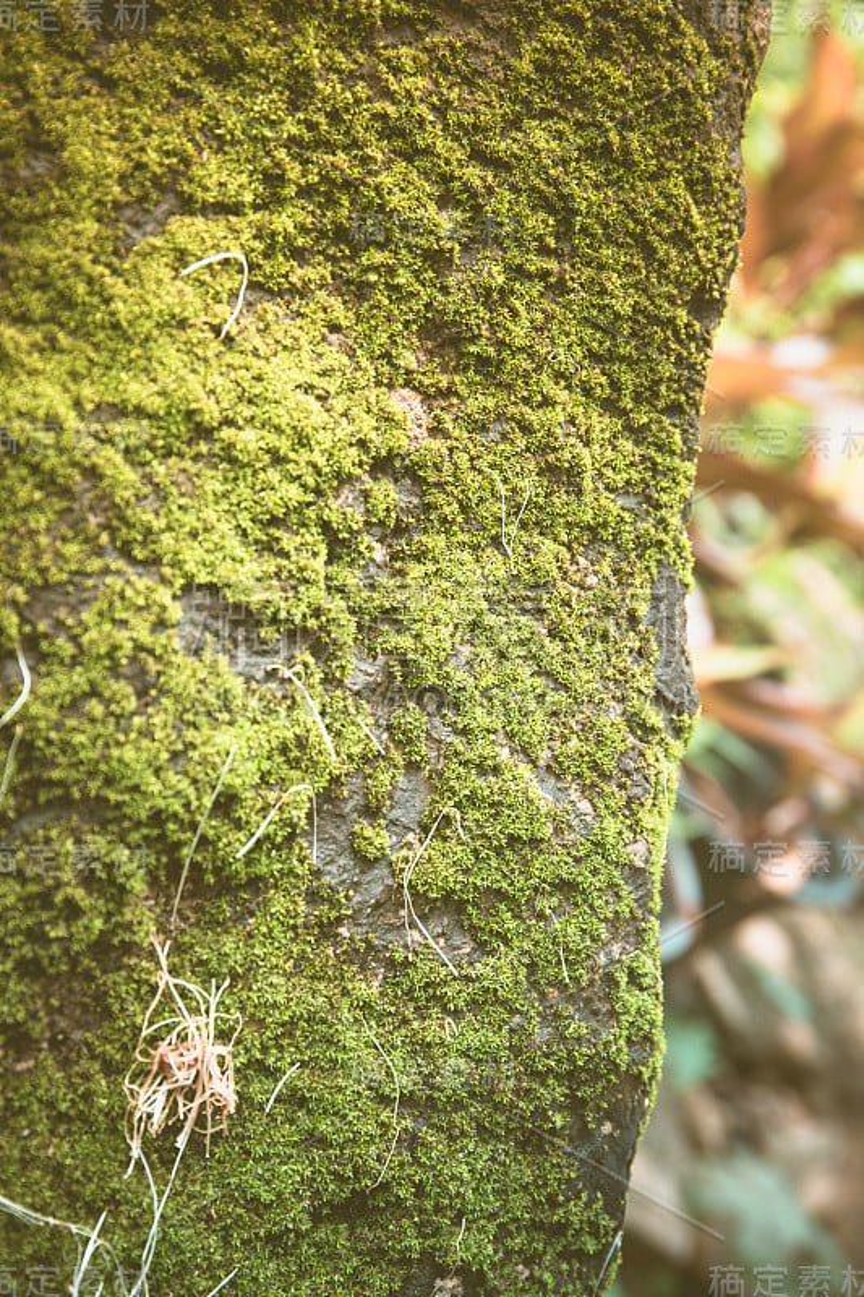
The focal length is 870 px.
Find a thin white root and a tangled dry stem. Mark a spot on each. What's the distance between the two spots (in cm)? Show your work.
Thin white root: at (198, 834), depth ~ 22.6 cm
Tangled dry stem: at (182, 1065), depth ~ 22.4 cm
Offset in the image plane ~ 5.9 cm
Depth offset = 22.6 - 22.4 = 0.2 cm
Distance = sqrt(offset in the image plane**2 + depth offset**2) = sqrt(5.9**2 + 0.2**2) = 5.9 cm
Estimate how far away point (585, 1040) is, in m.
0.260
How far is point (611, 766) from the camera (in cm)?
26.6
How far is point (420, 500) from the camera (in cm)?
25.3
